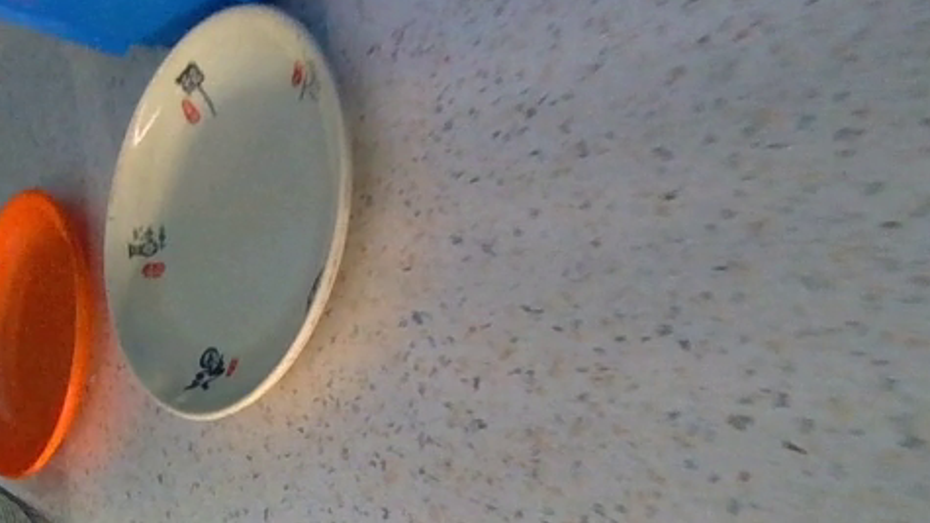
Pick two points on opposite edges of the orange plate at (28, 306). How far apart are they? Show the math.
Physical size ≈ 14.5 cm
Opposite edges: (20, 477), (33, 191)
Size in the image = √((33 - 20)² + (477 - 191)²) = 286 px
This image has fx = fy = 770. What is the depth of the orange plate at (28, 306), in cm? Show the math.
Distance from the camera = focal length · physical size / size in the image = 770 · 14.5 / 286 = 39.0 cm
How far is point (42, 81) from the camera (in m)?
0.442
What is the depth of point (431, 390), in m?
0.227
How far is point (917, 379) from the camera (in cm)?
14.5
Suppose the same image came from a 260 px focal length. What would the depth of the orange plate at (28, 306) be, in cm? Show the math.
Distance from the camera = focal length · physical size / size in the image = 260 · 14.5 / 286 = 13.2 cm
